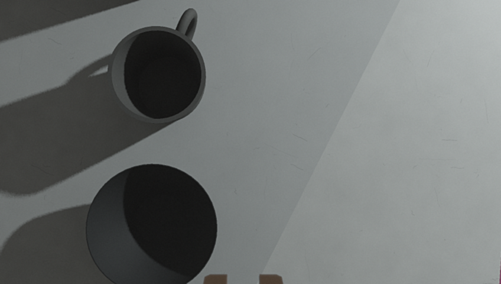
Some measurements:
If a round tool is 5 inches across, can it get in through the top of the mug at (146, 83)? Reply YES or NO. NO
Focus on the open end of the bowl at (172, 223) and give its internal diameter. approximately 5 inches
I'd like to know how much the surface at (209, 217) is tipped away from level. approximately 59°
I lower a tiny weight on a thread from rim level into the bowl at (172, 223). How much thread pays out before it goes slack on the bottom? approximately 2 inches
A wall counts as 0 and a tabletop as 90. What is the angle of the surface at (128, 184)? approximately 34°
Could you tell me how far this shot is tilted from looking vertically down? approximately 3°
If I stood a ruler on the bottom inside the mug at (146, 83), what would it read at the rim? approximately 3 inches
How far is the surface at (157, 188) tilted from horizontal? approximately 50°
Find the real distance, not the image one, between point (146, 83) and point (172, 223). approximately 6 inches
